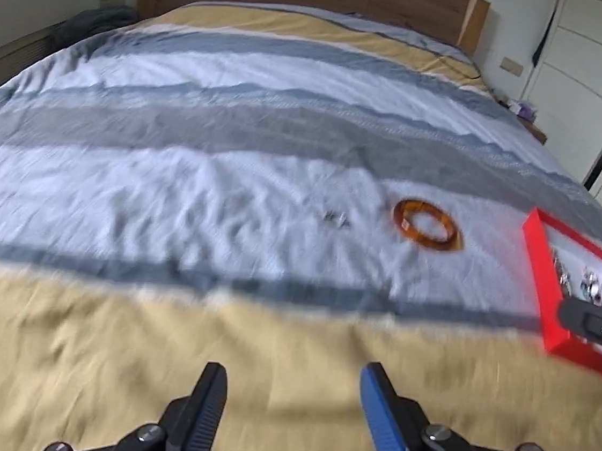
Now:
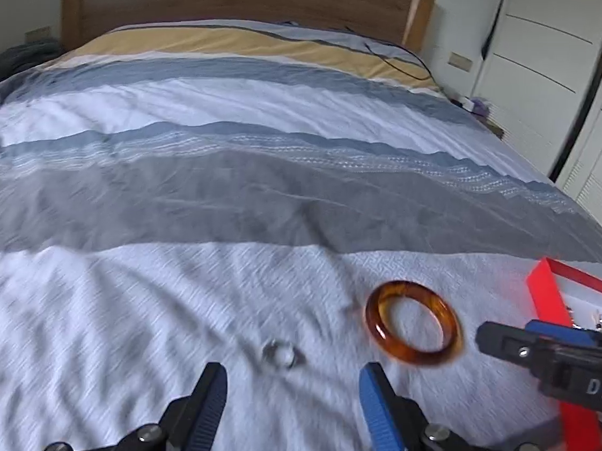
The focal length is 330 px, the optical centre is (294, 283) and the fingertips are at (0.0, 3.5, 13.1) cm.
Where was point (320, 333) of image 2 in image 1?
[362, 214]
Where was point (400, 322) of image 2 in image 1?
[417, 222]
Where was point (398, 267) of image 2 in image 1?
[420, 192]
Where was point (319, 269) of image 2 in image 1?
[365, 182]
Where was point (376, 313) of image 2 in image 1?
[401, 213]
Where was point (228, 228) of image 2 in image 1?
[307, 151]
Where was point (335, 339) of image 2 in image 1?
[371, 219]
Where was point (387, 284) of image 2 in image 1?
[411, 200]
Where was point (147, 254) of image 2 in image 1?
[250, 157]
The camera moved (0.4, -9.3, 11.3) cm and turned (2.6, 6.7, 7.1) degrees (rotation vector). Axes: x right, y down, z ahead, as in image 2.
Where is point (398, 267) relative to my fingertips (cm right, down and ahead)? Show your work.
In image 1: (420, 192)
Lens distortion: too large to triangulate
Depth ≈ 27.3 cm
Right of the camera ≈ 8.9 cm
Down from the camera ≈ -1.4 cm
Offset = (right, down, depth) - fingertips = (8.9, -1.4, 27.3) - (0.0, 3.5, 13.1) = (8.9, -4.9, 14.2) cm
Would the fingertips close on that exact spot? no
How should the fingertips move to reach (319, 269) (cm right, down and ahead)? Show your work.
In image 1: (365, 182)
Lens distortion: too large to triangulate
Depth ≈ 25.2 cm
Right of the camera = (x - centre x) * depth / focal length = (319 - 294) * 25.2 / 330 = 1.9 cm
Down from the camera = (y - centre y) * depth / focal length = (269 - 283) * 25.2 / 330 = -1.1 cm
Offset = (right, down, depth) - fingertips = (1.9, -1.1, 25.2) - (0.0, 3.5, 13.1) = (1.9, -4.6, 12.1) cm
Would the fingertips close on that exact spot? no
